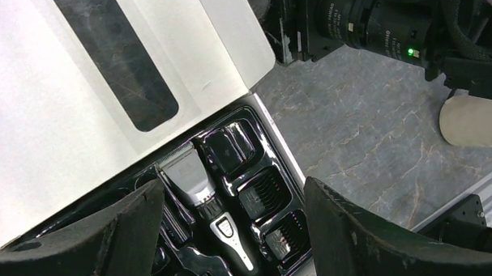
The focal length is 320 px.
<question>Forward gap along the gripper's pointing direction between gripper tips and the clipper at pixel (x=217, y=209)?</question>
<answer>The forward offset of the clipper at pixel (x=217, y=209) from the gripper's fingertips along the tool axis is 0.076 metres.</answer>
